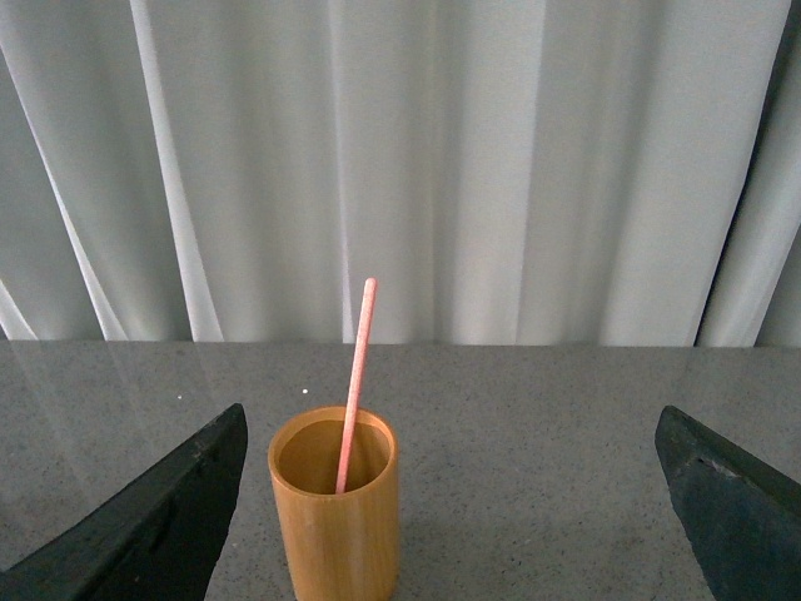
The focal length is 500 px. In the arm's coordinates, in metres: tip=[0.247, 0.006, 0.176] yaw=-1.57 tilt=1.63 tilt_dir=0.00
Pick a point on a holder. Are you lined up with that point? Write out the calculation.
Holder: at (336, 507)
Spot straight below the gripper: below the picture
Offset right in the picture ≈ -0.050 m
Offset up in the picture ≈ 0.120 m
Picture right, in the arm's axes = (cos(yaw), sin(yaw)) = (cos(-1.57), sin(-1.57)) = (0.001, -1.000)
Picture up, in the arm's axes = (-sin(yaw), cos(yaw)) = (1.000, 0.001)
Move = offset right · picture right + offset up · picture up = -0.050 · (0.001, -1.000) + 0.120 · (1.000, 0.001) = (0.120, 0.050) m
New position = tip + move = (0.247, 0.006) + (0.120, 0.050) = (0.367, 0.056) m
Distance to move = √(0.120² + 0.050²) = 0.130 m
Lined up (within 0.02 m)? 0.130 ≥ 0.02, so no
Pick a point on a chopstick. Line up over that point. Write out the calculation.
Chopstick: at (357, 377)
Spot straight below the gripper: below the picture
Offset right in the picture ≈ -0.042 m
Offset up in the picture ≈ 0.199 m
Picture right, in the arm's axes = (cos(yaw), sin(yaw)) = (cos(-1.57), sin(-1.57)) = (0.001, -1.000)
Picture up, in the arm's axes = (-sin(yaw), cos(yaw)) = (1.000, 0.001)
Move = offset right · picture right + offset up · picture up = -0.042 · (0.001, -1.000) + 0.199 · (1.000, 0.001) = (0.199, 0.042) m
New position = tip + move = (0.247, 0.006) + (0.199, 0.042) = (0.446, 0.048) m
Distance to move = √(0.199² + 0.042²) = 0.203 m
Already lined up (within 0.02 m)? 0.203 ≥ 0.02, so no
